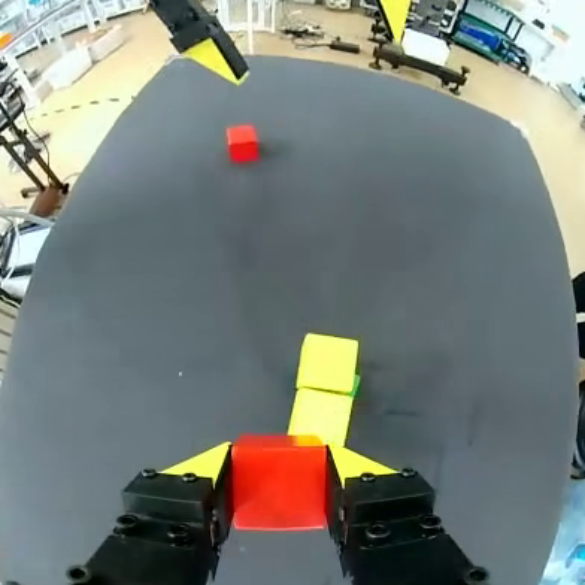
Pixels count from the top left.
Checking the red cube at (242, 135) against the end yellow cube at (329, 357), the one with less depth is the end yellow cube.
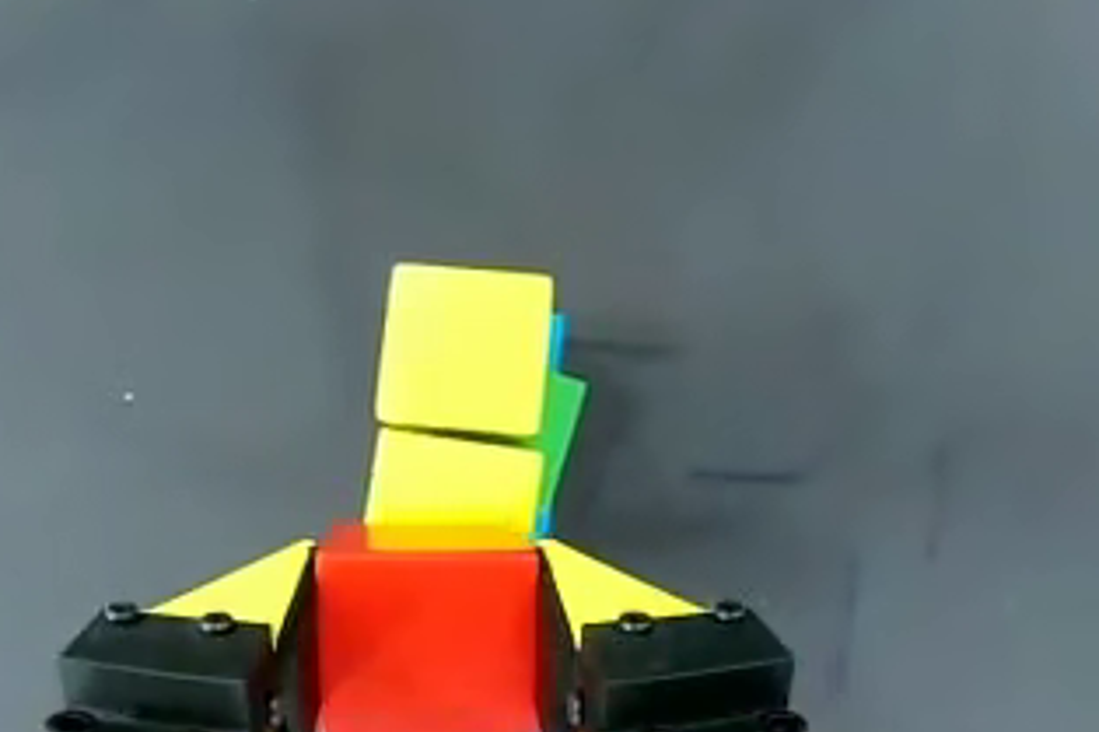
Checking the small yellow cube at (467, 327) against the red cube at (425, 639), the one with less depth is the red cube.
